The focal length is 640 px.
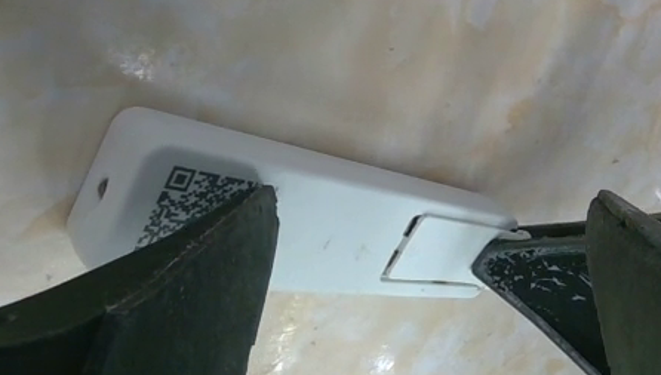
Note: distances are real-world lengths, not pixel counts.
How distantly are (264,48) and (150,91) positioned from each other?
0.095 ft

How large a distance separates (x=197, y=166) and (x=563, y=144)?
17.8 cm

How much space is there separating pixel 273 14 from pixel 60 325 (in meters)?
0.10

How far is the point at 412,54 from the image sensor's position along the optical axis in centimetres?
18.9

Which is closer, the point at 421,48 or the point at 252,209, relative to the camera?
the point at 252,209

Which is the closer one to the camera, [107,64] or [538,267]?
[107,64]

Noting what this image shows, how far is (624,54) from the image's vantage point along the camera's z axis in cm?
25.8

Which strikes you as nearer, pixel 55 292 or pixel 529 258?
pixel 55 292

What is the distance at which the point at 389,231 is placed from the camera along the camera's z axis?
19.1 cm

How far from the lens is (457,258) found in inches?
8.58

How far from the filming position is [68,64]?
0.449ft

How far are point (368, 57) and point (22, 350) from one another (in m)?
0.13

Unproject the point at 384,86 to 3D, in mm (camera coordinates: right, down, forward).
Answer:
(16, -30, 189)

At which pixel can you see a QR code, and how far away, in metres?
(177, 196), 0.145 metres

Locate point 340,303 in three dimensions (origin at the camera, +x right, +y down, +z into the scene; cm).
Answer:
(0.4, 4.0, 23.0)

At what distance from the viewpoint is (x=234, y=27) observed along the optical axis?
15.2 cm

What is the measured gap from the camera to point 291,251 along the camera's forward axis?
172 millimetres

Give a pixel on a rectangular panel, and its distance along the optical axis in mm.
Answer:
[436, 248], 208 mm

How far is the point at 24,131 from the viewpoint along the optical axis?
139 mm
